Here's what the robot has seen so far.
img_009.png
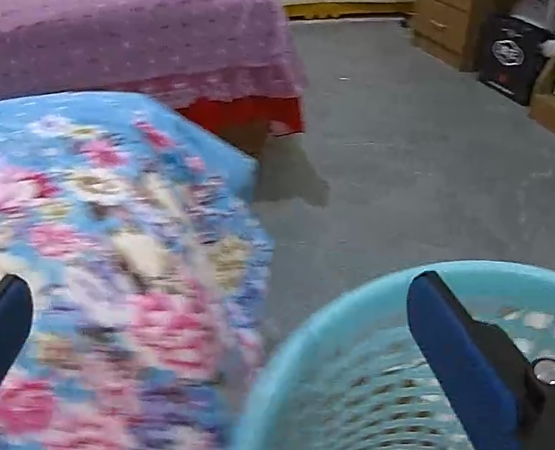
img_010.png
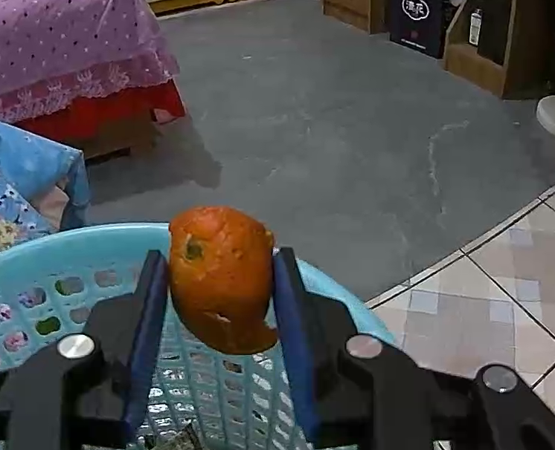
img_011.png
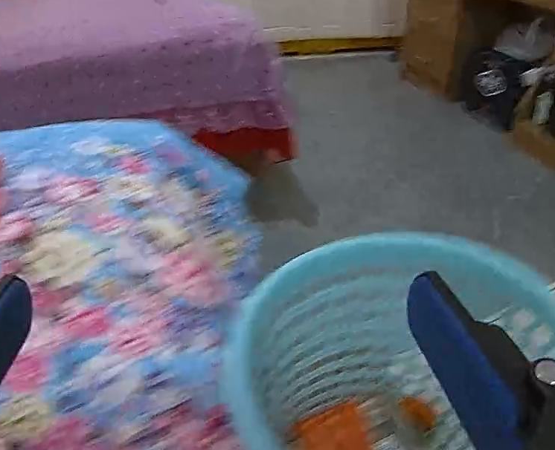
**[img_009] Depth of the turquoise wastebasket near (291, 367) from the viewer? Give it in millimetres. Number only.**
203

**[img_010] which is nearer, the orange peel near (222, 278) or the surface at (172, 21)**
orange peel near (222, 278)

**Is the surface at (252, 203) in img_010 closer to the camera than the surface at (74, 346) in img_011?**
no

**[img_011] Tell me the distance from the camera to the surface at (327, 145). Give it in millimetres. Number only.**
1644

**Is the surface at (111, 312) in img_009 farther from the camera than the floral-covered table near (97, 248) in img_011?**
no

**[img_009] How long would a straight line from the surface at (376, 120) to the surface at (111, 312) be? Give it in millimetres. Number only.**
1382

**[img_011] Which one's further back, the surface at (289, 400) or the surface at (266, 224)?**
surface at (266, 224)

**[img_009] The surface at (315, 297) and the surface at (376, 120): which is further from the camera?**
surface at (376, 120)

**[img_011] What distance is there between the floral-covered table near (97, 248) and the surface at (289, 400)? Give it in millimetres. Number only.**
216

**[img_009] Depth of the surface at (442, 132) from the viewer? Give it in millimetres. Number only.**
1435

